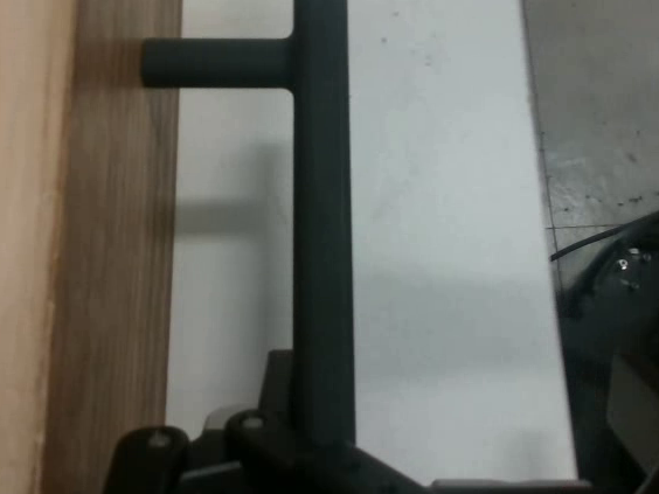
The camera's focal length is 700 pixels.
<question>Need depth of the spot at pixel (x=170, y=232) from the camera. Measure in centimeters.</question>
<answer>24.0</answer>
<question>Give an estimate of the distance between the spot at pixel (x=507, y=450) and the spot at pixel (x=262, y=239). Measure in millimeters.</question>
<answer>111</answer>
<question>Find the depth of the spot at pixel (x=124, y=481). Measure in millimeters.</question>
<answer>109</answer>
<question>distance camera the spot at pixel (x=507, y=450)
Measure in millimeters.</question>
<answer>239</answer>
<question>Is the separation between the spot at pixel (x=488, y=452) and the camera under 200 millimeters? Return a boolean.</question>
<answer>false</answer>
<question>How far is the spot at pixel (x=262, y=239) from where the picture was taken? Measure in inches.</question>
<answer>10.1</answer>
